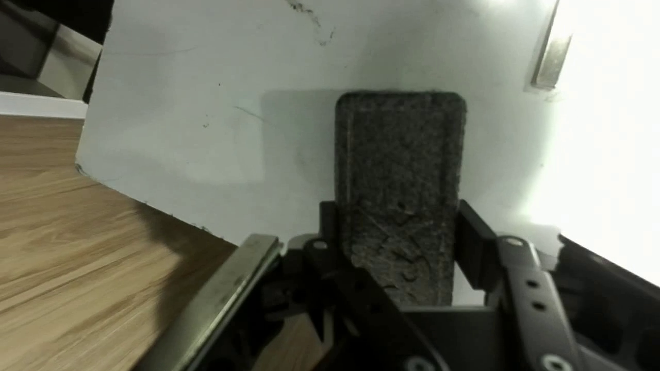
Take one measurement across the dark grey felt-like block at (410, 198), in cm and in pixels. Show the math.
True size ≈ 4.7 cm
Edge pixels: (335, 197), (457, 199)
Size in the image = sqrt((457 - 335)^2 + (199 - 197)^2) = 122 px
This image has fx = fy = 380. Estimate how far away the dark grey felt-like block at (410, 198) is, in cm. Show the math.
Distance from the camera = focal length * true size / size in the image = 380 * 4.7 / 122 = 14.6 cm
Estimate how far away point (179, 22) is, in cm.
19.5
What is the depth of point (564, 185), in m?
0.175
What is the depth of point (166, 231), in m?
0.717
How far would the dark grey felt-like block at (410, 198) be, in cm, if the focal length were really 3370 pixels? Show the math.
Distance from the camera = focal length * true size / size in the image = 3370 * 4.7 / 122 = 129.8 cm
